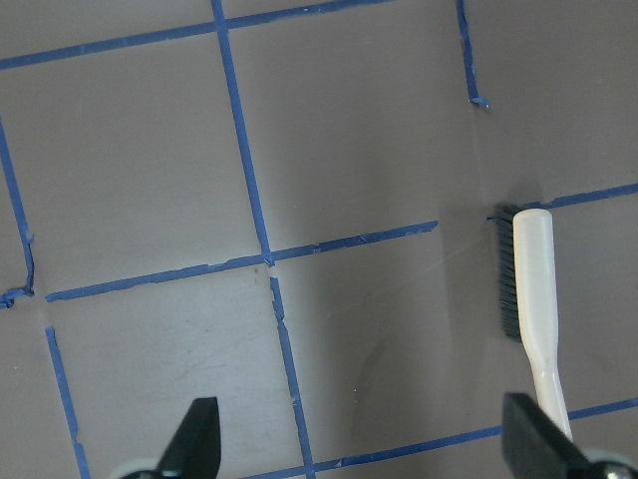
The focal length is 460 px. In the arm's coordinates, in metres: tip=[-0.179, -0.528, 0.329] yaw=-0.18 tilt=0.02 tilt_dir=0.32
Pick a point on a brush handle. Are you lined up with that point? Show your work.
Brush handle: pixel (534, 269)
Going straight down, the gripper lands at: (328, 264)
Offset right in the image: about 0.205 m
Offset up in the image: about -0.003 m
Image right, in the arm's axes = (cos(yaw), sin(yaw)) = (cos(-0.18), sin(-0.18)) = (0.984, -0.179)
Image up, in the arm's axes = (-sin(yaw), cos(yaw)) = (0.179, 0.984)
Move = offset right * image right + offset up * image up = 0.205 * (0.984, -0.179) + (-0.003) * (0.179, 0.984) = (0.201, -0.040) m
Goal = tip + move = (-0.179, -0.528) + (0.201, -0.040) = (0.022, -0.568) m
Distance to move = sqrt(0.201^2 + (-0.040)^2) = 0.205 m
Lined up (within 0.02 m)? 0.205 >= 0.02, so no
